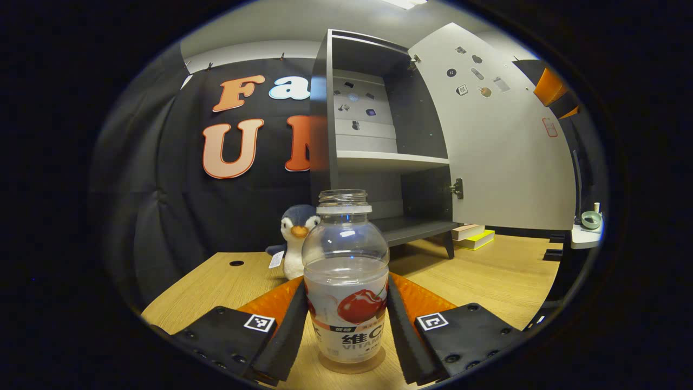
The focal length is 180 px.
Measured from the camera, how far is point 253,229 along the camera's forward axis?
2.189ft

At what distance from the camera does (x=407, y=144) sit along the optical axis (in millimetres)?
609

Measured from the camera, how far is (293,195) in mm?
701

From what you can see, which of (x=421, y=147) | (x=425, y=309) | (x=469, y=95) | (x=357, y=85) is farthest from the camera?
(x=357, y=85)

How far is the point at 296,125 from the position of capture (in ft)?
2.27

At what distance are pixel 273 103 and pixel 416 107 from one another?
25.63 inches

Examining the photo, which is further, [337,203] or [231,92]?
[231,92]

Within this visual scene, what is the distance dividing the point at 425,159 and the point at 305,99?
2.271 feet

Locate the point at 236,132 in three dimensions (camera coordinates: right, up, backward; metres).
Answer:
(-0.492, 0.330, -0.630)

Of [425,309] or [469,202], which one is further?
[469,202]

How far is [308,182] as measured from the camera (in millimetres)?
712

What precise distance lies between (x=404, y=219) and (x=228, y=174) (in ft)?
2.43

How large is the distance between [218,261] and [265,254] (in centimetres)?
20.3

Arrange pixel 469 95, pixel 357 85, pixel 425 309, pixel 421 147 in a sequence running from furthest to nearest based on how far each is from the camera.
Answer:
pixel 357 85 → pixel 421 147 → pixel 469 95 → pixel 425 309

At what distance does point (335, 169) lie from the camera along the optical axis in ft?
1.03

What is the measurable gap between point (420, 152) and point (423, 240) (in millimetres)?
413

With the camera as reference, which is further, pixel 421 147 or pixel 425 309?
pixel 421 147

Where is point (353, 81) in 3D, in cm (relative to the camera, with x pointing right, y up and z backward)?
(4.1, 61.4, -64.9)

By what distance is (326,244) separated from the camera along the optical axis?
0.334 ft

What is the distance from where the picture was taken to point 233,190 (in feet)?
2.10

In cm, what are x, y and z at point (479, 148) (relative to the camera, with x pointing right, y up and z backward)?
(33.4, 13.4, -31.5)

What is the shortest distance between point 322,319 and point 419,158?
0.40m

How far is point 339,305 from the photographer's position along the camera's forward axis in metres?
0.09
